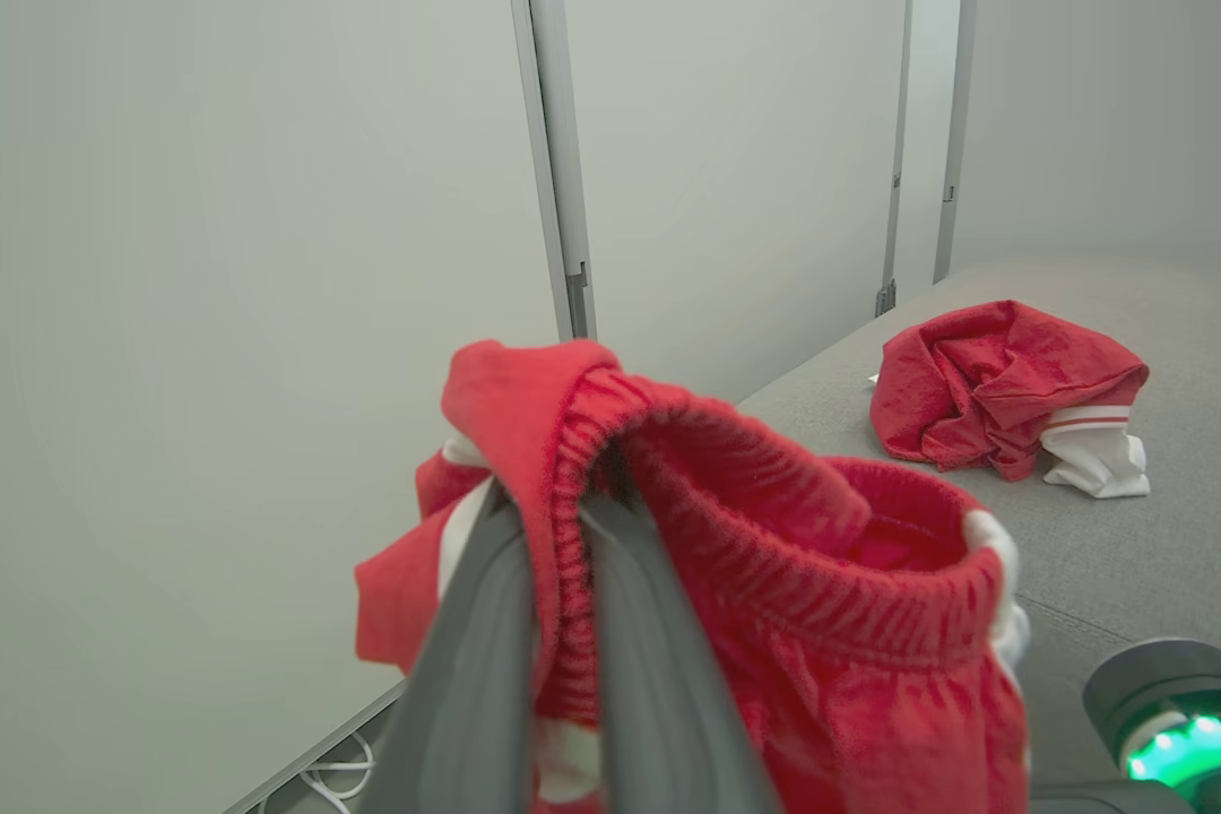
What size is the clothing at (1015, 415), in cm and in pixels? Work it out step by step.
True span ≈ 13.0 cm
Endpoints: (1005, 477), (1034, 309)
Apparent span = √((1034 − 1005)² + (477 − 309)²) = 170 px
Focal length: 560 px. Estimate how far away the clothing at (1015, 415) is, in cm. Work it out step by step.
Distance from the camera = focal length × true span / apparent span = 560 × 13.0 / 170 = 42.8 cm
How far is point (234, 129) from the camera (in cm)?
44.9
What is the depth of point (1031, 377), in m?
0.396
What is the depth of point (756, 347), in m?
1.103
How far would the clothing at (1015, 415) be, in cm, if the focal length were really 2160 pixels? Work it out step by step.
Distance from the camera = focal length × true span / apparent span = 2160 × 13.0 / 170 = 165.2 cm
